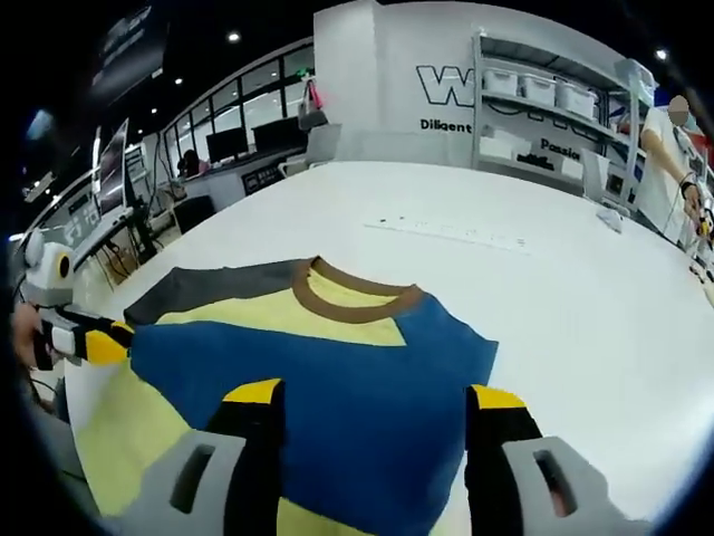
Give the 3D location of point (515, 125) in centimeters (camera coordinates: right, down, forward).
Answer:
(144.7, -153.7, 164.7)

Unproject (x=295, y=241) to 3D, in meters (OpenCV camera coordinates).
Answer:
(-0.115, -0.057, 0.341)

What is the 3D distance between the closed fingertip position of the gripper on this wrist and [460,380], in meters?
0.059

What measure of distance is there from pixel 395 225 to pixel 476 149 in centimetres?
165.4

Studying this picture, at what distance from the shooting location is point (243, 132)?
2.188m

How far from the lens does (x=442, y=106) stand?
1845 millimetres

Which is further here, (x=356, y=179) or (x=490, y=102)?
(x=490, y=102)

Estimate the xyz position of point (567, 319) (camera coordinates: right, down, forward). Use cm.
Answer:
(20.7, 4.3, 18.2)

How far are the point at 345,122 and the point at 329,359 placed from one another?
2544mm

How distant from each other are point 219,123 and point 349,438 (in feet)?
17.669

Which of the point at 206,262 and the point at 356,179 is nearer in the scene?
the point at 206,262

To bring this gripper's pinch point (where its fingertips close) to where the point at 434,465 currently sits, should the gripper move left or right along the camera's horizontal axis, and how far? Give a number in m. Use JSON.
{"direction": "right", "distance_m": 0.026}

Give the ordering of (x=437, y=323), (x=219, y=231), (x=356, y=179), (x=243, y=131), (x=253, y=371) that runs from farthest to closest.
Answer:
(x=243, y=131) > (x=356, y=179) > (x=219, y=231) > (x=437, y=323) > (x=253, y=371)

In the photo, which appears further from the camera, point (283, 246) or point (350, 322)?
point (283, 246)

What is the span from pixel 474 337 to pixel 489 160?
1.833 meters

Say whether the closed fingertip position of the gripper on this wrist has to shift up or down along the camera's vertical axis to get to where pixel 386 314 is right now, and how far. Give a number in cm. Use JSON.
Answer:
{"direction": "up", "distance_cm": 2.4}

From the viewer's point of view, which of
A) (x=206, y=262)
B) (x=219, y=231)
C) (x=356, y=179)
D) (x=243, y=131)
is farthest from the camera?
(x=243, y=131)

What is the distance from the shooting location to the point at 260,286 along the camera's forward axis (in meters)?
0.252

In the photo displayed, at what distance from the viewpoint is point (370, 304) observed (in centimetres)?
22.1

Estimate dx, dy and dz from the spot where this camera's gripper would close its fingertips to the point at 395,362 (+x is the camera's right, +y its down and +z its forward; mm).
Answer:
(7, 6, 40)

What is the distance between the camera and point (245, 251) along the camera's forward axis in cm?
32.9

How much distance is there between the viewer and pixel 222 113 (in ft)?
10.018

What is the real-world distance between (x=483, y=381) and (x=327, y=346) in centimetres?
12.3

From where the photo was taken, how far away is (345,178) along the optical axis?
0.662 meters

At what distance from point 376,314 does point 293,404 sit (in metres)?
0.106

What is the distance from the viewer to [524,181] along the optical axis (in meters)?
0.674

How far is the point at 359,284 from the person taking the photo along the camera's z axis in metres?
0.246
